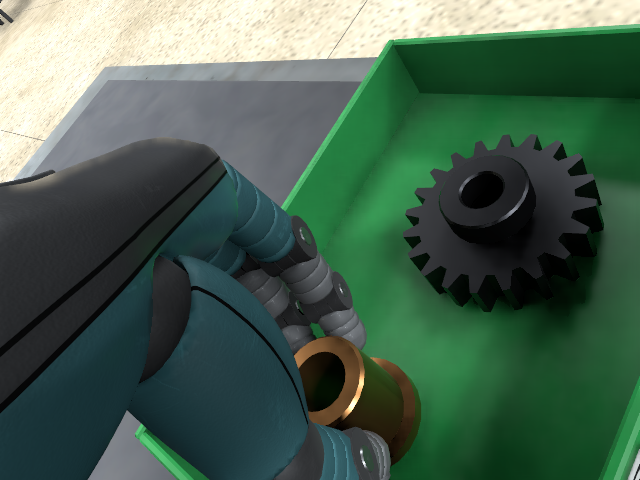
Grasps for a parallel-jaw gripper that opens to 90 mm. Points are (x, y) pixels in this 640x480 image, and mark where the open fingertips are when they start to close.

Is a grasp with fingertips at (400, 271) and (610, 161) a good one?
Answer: Yes

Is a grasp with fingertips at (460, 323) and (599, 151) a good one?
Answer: Yes

